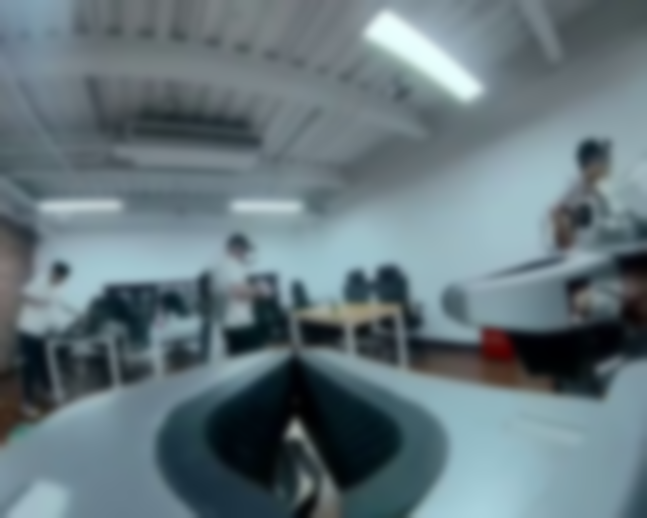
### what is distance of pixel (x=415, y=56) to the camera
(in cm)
It's roughly 113 cm from the lens.

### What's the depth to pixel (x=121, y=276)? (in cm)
354 cm, roughly.

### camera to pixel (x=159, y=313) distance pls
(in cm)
The camera is 226 cm from pixel (x=159, y=313).

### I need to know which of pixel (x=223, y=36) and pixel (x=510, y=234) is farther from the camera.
Pixel (x=510, y=234) is deeper.

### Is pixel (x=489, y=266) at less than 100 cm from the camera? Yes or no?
no

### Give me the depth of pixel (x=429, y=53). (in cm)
The depth is 111 cm.

